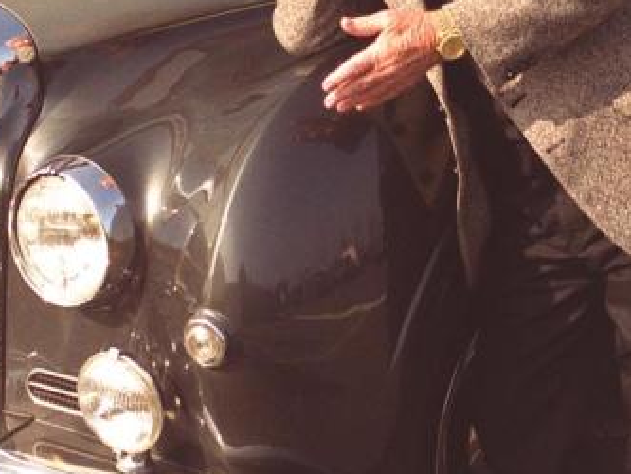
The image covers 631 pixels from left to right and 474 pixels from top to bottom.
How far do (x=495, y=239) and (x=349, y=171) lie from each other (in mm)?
317

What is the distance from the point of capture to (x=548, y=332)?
115 inches

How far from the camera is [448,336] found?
117 inches

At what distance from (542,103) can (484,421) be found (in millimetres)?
659

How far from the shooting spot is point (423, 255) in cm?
286

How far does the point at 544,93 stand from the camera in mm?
2695

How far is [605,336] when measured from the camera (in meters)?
2.97

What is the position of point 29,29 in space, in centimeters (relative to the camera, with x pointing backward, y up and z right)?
(-299, 38, -53)

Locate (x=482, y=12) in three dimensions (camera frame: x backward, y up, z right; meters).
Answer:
(-2.59, 0.36, 0.26)

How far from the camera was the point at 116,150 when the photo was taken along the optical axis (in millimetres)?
2842

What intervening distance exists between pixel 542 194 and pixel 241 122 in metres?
0.54

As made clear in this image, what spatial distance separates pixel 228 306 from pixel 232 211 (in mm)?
158

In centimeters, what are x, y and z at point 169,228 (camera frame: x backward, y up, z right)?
(-276, 1, -25)

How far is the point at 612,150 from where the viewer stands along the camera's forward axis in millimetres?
2693

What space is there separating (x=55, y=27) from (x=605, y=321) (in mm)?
1138

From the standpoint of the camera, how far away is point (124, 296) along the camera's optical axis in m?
2.81

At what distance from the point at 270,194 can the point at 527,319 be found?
1.78ft

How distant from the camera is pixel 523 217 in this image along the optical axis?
287cm
